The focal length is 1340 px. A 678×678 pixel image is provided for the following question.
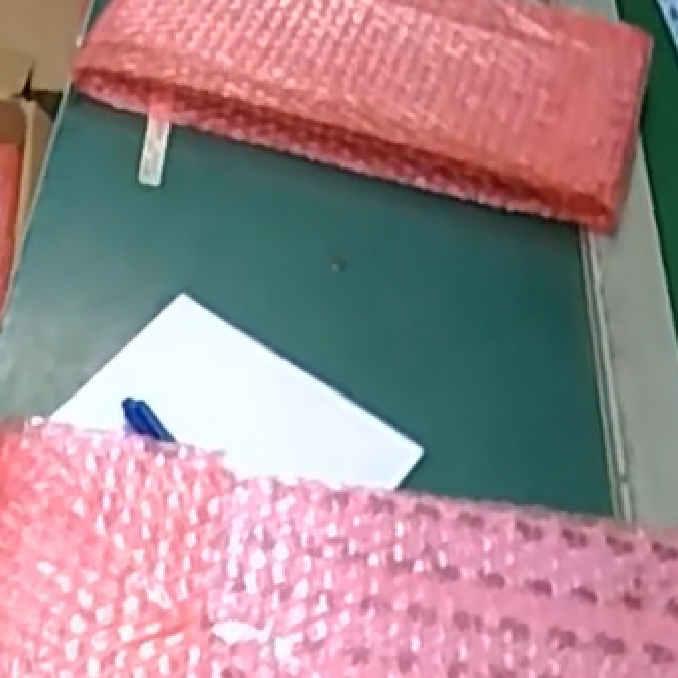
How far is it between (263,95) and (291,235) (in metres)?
0.086

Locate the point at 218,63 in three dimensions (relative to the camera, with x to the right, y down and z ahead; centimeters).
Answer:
(-6.8, -15.8, 75.6)

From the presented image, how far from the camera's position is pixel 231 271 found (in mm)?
708

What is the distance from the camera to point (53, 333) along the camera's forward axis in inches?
27.74

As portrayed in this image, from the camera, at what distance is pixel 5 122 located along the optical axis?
4.292 feet

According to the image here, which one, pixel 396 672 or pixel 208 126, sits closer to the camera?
pixel 396 672

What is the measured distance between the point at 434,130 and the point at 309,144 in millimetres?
72

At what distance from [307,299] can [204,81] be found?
145 mm

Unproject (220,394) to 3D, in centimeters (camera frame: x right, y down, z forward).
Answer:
(-5.8, 2.6, 66.2)

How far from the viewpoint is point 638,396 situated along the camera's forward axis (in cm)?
69.5

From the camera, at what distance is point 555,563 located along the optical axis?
577mm

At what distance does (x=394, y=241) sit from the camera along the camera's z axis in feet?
2.370

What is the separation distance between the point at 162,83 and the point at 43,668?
35.1cm

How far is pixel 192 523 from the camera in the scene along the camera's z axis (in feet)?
1.844

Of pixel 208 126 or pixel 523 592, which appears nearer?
pixel 523 592

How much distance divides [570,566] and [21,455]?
0.232 meters

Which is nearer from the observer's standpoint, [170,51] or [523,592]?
[523,592]

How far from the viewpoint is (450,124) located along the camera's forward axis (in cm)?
75.3

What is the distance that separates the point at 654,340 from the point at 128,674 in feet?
1.073

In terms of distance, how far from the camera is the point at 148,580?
54.7cm

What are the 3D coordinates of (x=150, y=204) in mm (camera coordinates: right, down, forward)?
(-104, -74, 735)
